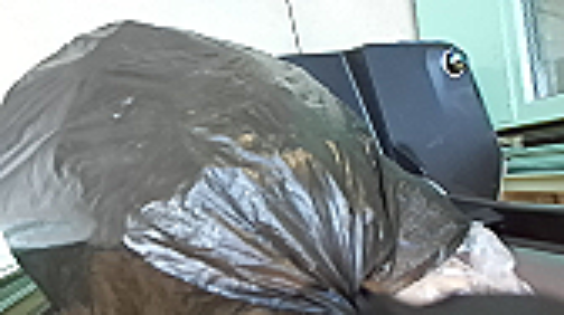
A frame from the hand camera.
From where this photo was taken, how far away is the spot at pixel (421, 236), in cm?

13.2 cm

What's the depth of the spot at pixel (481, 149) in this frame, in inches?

22.9 in

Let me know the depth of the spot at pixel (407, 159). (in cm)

53.6 cm

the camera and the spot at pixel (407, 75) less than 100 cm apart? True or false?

true

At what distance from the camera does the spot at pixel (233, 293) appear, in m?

0.115 m

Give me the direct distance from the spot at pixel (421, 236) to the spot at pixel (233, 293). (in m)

0.083 m

